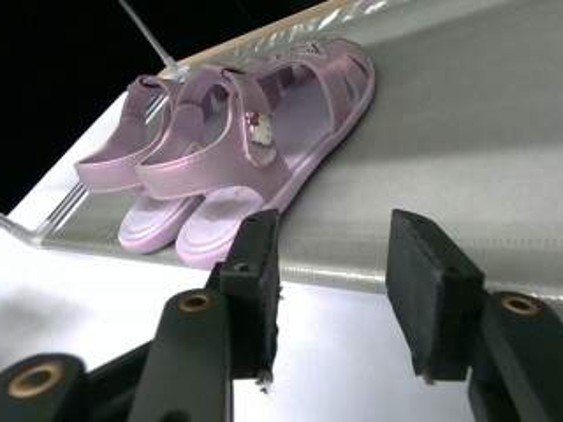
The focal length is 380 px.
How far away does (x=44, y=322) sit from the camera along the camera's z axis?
27.7cm

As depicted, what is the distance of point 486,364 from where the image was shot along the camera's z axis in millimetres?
68

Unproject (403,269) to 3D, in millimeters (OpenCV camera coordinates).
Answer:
(30, 14, 92)

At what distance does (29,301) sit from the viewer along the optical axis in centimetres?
31.3

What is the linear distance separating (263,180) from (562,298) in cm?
12.3

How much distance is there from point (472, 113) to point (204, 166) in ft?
0.415

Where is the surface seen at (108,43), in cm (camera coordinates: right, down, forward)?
(-51.1, -49.8, 114.6)

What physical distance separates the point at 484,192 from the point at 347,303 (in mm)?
70

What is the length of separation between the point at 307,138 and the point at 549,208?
0.125m

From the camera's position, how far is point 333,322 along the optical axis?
150 mm

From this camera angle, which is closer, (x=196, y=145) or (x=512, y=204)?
(x=512, y=204)

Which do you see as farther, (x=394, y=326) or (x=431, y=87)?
(x=431, y=87)

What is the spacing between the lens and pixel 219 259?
18.9 cm

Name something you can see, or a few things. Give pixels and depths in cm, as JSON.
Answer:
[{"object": "sandals", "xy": [233, 159], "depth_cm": 16.7}]

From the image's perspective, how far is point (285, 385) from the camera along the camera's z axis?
144 millimetres

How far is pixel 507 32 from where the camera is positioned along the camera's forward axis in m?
0.200

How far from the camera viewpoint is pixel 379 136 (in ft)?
0.666

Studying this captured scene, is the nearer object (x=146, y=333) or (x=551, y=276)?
(x=551, y=276)
